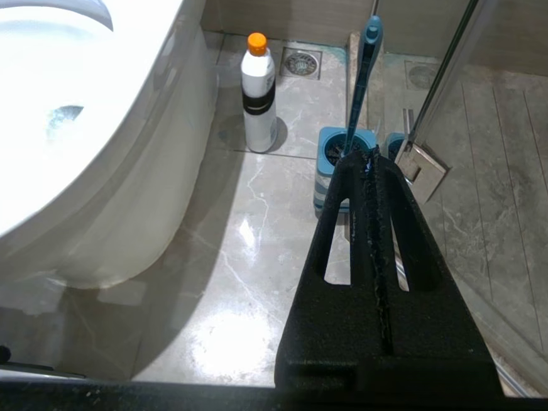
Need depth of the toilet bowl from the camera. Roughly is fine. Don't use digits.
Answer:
twenty-four inches
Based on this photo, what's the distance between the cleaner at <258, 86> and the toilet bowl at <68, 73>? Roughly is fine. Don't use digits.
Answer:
twelve inches
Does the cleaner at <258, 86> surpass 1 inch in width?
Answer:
yep
